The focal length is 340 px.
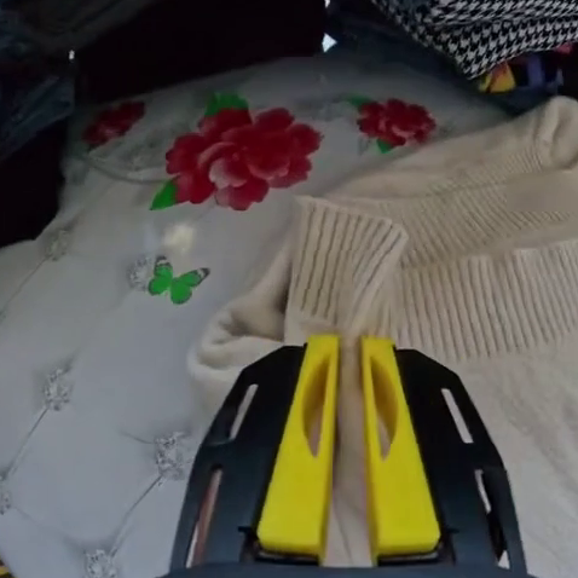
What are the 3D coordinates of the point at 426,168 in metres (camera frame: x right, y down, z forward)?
(0.126, -0.118, 0.298)

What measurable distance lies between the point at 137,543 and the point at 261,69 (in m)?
0.550

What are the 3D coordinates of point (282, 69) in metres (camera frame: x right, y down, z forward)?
(-0.020, -0.301, 0.423)

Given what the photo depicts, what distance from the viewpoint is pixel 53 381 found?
0.905ft

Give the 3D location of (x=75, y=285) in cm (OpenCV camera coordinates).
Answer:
(-21.6, -0.9, 31.3)

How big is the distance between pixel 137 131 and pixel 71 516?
42.3 cm

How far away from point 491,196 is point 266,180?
0.219 metres

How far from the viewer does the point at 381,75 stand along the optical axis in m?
0.406

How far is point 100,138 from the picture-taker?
40.2 centimetres

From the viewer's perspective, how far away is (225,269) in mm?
304

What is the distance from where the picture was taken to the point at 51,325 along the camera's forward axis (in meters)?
0.299

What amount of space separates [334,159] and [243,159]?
95 mm

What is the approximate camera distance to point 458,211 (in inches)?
10.71

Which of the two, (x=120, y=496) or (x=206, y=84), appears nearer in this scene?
(x=120, y=496)

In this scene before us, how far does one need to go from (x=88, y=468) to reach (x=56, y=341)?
0.123 m

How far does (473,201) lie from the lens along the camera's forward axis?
0.904ft

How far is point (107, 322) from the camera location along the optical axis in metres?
0.294

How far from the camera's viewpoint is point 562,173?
278mm

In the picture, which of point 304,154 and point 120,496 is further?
point 304,154

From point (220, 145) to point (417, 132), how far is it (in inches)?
8.76

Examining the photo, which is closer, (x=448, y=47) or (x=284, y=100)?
(x=448, y=47)
